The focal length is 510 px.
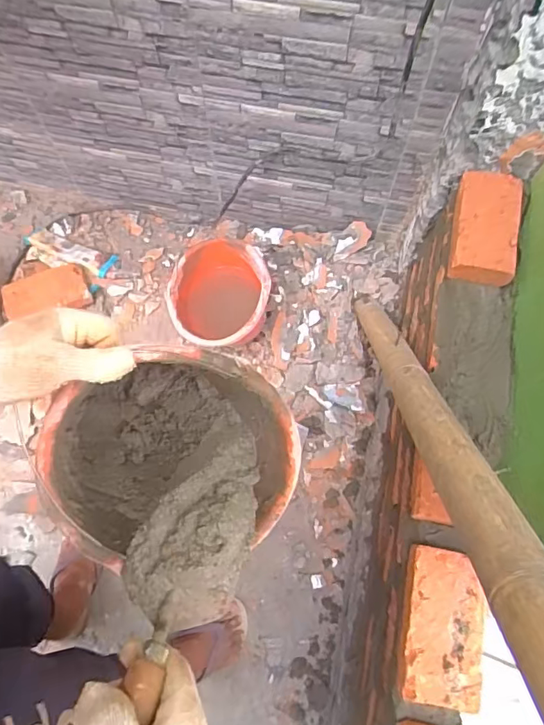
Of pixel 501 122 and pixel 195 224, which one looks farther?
pixel 195 224

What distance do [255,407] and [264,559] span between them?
0.65 meters

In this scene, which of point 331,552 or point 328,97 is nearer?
point 328,97

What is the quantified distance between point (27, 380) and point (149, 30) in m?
0.78

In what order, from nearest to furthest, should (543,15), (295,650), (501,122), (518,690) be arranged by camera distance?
(543,15) < (501,122) < (295,650) < (518,690)

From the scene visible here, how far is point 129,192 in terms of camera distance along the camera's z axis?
134.2 cm

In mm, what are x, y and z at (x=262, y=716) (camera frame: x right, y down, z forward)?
(-20, 699, 1001)

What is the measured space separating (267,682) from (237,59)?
1187mm

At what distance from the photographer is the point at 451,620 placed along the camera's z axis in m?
0.69

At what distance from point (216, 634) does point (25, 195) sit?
1.23 metres

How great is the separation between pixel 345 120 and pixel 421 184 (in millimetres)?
222

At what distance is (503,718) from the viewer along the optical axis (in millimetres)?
1928

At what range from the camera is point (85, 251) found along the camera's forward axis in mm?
1326

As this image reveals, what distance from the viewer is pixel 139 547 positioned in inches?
16.37

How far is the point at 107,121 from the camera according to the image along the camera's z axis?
1113 mm

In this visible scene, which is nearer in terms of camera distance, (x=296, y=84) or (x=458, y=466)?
(x=458, y=466)

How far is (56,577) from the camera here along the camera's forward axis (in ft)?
3.40

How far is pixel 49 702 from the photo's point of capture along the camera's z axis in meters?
0.52

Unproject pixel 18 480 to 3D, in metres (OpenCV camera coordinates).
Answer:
(-0.580, 0.269, 1.160)

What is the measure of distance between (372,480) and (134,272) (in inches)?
30.84

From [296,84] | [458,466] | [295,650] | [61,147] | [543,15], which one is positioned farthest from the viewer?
[61,147]

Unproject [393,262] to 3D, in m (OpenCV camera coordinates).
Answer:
(0.300, -0.248, 1.252)

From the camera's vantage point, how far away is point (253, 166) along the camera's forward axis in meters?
1.13
